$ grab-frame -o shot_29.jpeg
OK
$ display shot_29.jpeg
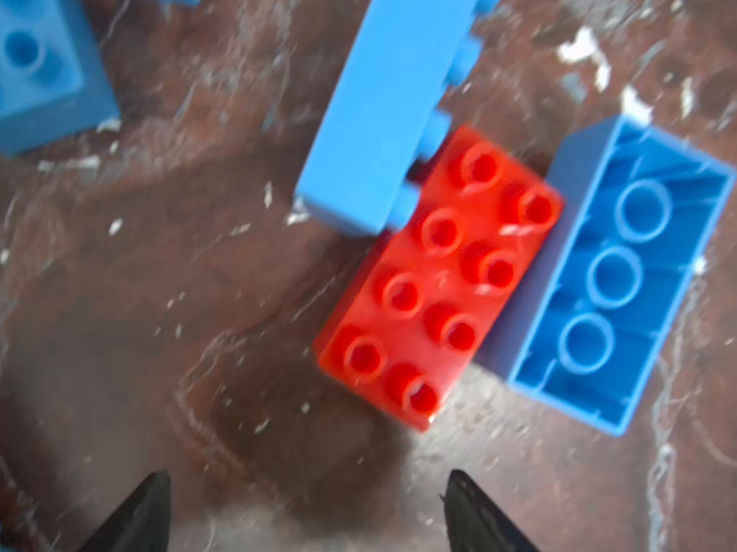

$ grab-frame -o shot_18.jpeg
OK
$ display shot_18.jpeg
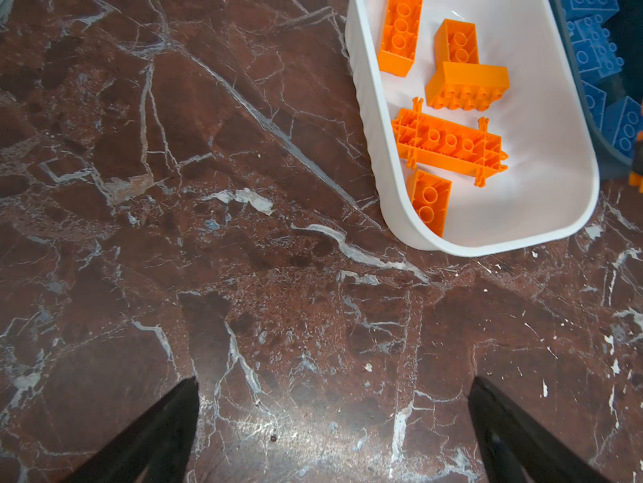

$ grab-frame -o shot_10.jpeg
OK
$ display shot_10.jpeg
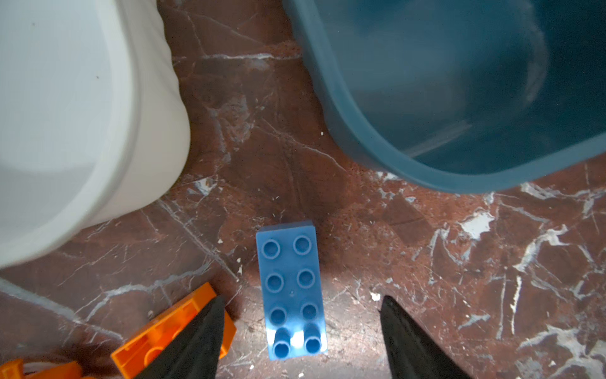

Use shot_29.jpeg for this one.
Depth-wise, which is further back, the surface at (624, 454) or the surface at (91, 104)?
the surface at (624, 454)
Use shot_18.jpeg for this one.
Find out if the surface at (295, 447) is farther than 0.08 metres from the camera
yes
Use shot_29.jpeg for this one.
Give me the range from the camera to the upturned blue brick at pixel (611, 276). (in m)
approx. 0.106 metres
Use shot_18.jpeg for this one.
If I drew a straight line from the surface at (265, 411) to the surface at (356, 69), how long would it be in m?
approx. 0.259 metres
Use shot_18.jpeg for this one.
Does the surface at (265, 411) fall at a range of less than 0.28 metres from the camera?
yes
